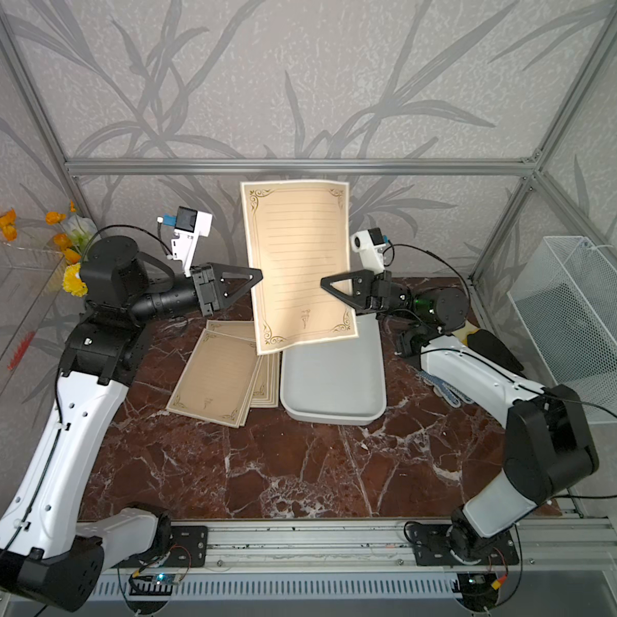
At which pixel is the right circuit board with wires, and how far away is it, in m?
(478, 592), 0.726 m
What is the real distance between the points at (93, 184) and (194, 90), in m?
0.382
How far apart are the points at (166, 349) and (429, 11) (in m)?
0.975
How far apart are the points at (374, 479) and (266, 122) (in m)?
0.858
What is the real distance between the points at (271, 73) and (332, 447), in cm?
84.8
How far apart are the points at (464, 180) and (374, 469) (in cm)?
78.1
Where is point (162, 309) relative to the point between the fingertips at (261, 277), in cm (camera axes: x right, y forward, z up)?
-12.8, -5.1, -4.6
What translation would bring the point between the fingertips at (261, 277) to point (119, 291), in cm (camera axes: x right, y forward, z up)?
-16.0, -11.3, -2.5
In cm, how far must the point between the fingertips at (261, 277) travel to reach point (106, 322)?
21.5
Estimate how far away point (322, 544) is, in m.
0.771
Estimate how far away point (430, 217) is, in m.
1.113
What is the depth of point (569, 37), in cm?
77.2
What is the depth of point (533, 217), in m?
1.007
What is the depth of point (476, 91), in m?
0.851
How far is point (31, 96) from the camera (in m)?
0.814
